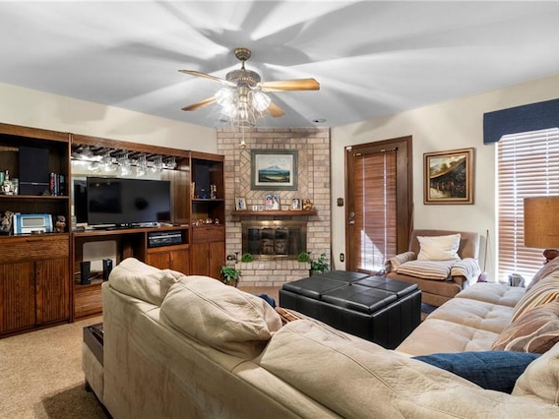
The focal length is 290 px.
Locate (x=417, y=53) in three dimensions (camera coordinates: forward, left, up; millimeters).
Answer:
(2511, -1188, 1337)

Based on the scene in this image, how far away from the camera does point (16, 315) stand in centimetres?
278

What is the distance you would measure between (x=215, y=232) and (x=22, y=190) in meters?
2.29

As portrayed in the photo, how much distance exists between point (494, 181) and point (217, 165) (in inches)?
149

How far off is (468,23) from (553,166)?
1986 millimetres

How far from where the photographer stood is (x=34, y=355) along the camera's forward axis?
2418 mm

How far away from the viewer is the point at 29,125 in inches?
126

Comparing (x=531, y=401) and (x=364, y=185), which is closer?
(x=531, y=401)

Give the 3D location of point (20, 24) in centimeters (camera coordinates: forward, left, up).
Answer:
(209, 182, 130)

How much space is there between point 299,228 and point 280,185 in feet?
2.58

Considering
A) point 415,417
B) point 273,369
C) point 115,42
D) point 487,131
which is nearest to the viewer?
point 415,417

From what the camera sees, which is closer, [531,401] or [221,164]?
[531,401]

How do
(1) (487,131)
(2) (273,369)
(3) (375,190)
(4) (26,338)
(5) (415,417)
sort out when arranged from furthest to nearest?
(3) (375,190) → (1) (487,131) → (4) (26,338) → (2) (273,369) → (5) (415,417)

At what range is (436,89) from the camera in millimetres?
3346

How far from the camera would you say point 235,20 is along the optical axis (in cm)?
205

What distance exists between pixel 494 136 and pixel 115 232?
4.51m

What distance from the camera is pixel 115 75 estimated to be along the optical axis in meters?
2.87

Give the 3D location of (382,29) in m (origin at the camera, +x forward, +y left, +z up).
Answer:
(2.17, -0.76, 1.33)

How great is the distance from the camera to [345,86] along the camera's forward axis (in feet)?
10.5

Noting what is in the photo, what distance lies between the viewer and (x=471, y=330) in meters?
1.71

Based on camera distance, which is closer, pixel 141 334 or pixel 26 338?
pixel 141 334

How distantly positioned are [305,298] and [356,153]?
293 centimetres

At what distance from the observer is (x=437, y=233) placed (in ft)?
12.2
